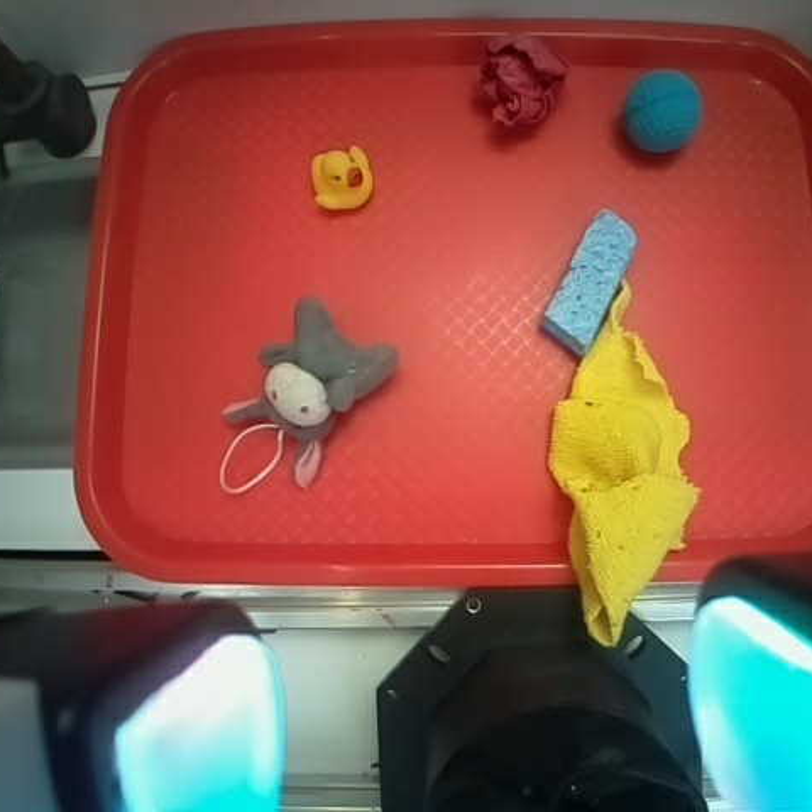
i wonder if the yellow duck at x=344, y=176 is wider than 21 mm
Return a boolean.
true

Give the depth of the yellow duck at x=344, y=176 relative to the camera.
30.3 cm

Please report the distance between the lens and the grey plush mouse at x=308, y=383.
27.1 cm

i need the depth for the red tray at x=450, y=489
30.1 cm

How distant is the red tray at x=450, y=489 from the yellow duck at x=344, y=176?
18.1 cm

